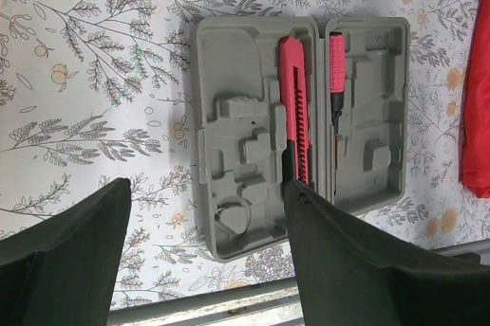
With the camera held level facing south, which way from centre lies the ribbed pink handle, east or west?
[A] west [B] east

[A] west

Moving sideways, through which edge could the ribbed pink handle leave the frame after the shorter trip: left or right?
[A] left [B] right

[B] right

